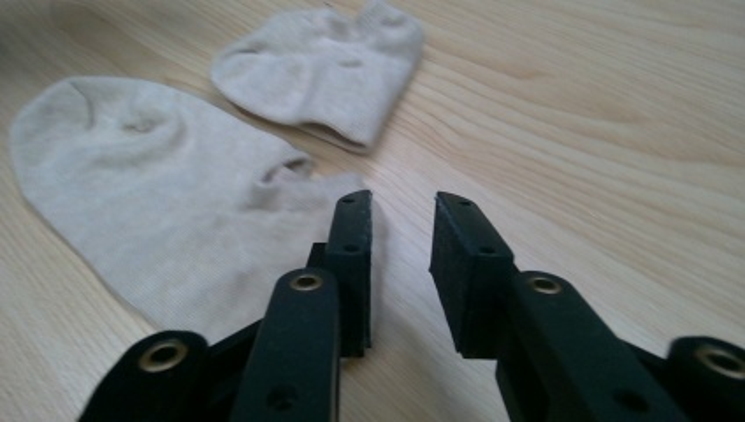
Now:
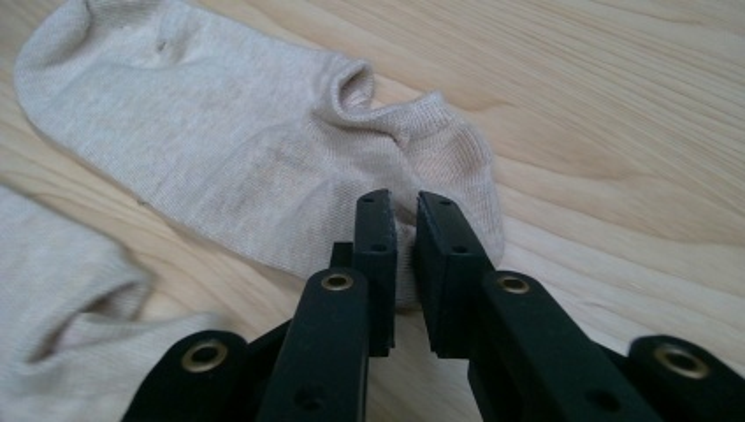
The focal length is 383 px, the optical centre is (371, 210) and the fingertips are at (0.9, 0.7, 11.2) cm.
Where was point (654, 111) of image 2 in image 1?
[661, 82]
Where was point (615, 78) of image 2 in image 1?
[631, 60]
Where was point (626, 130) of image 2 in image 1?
[638, 93]
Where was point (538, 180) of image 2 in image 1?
[571, 120]
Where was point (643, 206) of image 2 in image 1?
[650, 139]
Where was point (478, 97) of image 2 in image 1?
[526, 70]
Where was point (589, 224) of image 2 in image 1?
[609, 147]
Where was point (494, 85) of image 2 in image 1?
[538, 63]
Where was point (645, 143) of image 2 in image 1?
[653, 101]
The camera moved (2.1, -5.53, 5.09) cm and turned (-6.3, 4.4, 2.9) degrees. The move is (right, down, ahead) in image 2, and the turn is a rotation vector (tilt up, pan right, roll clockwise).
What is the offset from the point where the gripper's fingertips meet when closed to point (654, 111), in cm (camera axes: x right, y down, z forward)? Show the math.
Match in image 1: (661, 82)
Lens distortion: small
Without the rotation = (661, 82) rotated by (6.3, -4.4, -2.9) degrees = (621, 28)
Disparity in y = 28 − 111 = -83 px
Pixels from centre = 28 − 210 = -182 px
Depth = (focal length × move down − pixels from centre × move ahead) ÷ disparity = (383 × (-5.53) − (-182) × 5.09) ÷ (-83) = (-2117.99 − (-926.38)) ÷ (-83) = -1191.61 ÷ (-83) = 14.4 cm
Right of the camera = (x − centre x) × depth ÷ focal length = (654 − 371) × 14.4 ÷ 383 = 10.6 cm
Down from the camera = (y − centre y) × depth ÷ focal length = (111 − 210) × 14.4 ÷ 383 = -3.7 cm
From the fingertips = (right, down, depth) − fingertips = (10.6, -3.7, 14.4) − (0.9, 0.7, 11.2) = (9.7, -4.4, 3.2) cm
Would the fingertips close on that exact spot? no
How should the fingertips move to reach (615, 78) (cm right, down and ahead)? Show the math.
Match in image 1: (631, 60)
Lens distortion: small
Without the rotation = (631, 60) rotated by (6.3, -4.4, -2.9) degrees = (593, 5)
Disparity in y = 5 − 78 = -73 px
Pixels from centre = 5 − 210 = -205 px
Depth = (focal length × move down − pixels from centre × move ahead) ÷ disparity = (383 × (-5.53) − (-205) × 5.09) ÷ (-73) = (-2117.99 − (-1043.45)) ÷ (-73) = -1074.54 ÷ (-73) = 14.7 cm
Right of the camera = (x − centre x) × depth ÷ focal length = (615 − 371) × 14.7 ÷ 383 = 9.4 cm
Down from the camera = (y − centre y) × depth ÷ focal length = (78 − 210) × 14.7 ÷ 383 = -5.1 cm
From the fingertips = (right, down, depth) − fingertips = (9.4, -5.1, 14.7) − (0.9, 0.7, 11.2) = (8.5, -5.8, 3.5) cm
Would the fingertips close on that exact spot? no
